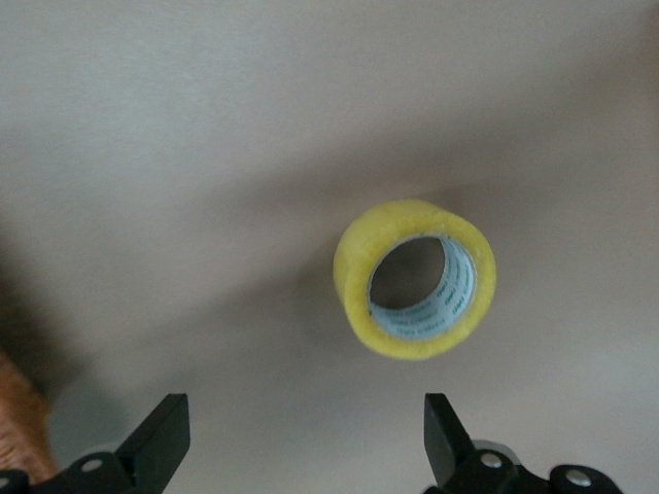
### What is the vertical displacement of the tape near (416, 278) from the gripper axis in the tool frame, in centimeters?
2.6 up

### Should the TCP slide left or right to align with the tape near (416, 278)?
right

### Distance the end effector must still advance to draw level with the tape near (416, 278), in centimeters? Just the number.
16.3

